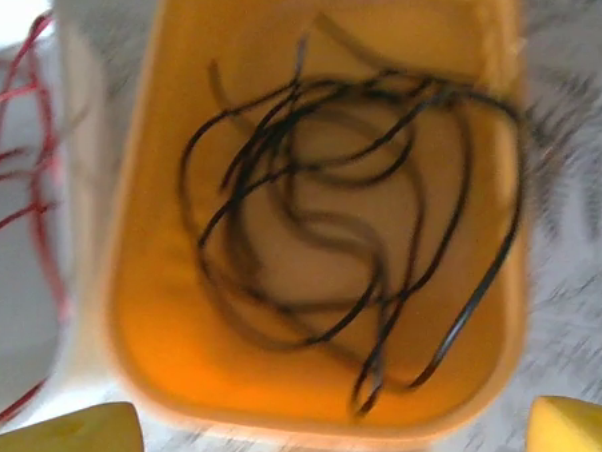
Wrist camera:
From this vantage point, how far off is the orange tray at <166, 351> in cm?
22.4
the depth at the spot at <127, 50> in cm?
33.1
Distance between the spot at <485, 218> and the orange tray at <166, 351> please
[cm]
15.8
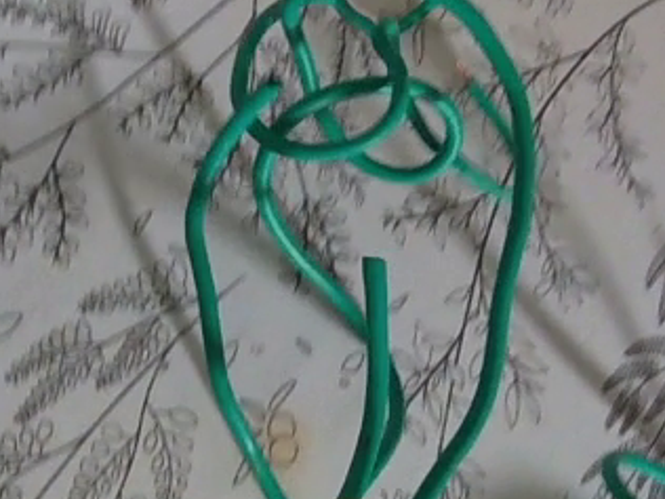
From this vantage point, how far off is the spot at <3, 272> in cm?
13.1
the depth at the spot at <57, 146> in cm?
13.9
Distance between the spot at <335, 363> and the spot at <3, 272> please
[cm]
5.9
